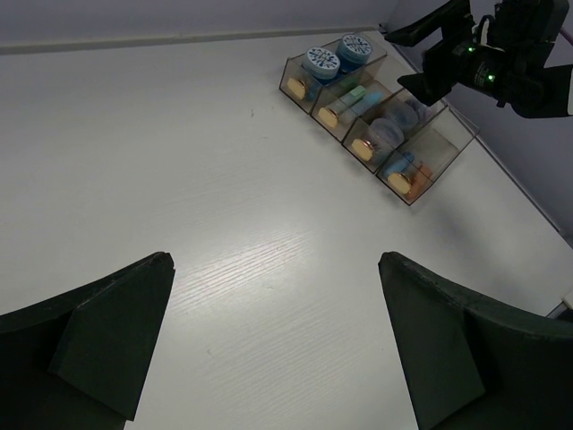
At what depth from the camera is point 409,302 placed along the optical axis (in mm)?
116

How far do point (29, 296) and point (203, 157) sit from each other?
0.876ft

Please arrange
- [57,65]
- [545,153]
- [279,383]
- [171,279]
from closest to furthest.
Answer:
[171,279]
[279,383]
[57,65]
[545,153]

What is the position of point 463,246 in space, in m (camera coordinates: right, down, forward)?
(0.285, 0.043, 0.569)

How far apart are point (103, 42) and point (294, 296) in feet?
1.67

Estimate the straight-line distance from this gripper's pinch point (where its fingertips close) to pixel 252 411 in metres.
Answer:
0.28

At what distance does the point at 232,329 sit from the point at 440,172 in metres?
0.43

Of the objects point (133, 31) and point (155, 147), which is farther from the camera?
point (133, 31)

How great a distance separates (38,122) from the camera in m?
0.46

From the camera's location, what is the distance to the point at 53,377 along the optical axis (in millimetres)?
77

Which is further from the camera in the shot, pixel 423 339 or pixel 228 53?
pixel 228 53

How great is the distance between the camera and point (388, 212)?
55.7 cm

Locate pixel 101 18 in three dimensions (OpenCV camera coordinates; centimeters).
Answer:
(-30.3, -32.6, 55.9)

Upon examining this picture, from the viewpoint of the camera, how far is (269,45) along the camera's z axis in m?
0.69

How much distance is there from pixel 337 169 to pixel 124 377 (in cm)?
49.8

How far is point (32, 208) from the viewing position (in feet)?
1.30

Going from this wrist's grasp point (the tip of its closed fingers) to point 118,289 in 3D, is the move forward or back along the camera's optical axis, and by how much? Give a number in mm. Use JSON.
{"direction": "back", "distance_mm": 44}

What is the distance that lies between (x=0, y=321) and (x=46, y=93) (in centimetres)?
52.6

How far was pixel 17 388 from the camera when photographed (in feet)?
0.22

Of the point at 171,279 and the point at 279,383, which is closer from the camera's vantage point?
the point at 171,279

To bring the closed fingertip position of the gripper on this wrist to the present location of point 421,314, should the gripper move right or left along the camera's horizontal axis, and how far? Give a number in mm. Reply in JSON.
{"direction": "right", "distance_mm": 46}

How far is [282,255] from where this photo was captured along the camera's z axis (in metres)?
0.46

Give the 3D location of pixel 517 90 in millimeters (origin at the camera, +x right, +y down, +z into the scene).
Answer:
(285, -161, 433)

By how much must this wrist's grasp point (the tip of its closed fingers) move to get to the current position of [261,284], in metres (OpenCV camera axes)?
(-0.028, 0.063, 0.283)

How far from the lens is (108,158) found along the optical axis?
45.8 centimetres

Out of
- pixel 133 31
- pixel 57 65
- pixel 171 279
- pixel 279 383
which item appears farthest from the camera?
pixel 133 31

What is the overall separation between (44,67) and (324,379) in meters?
0.57
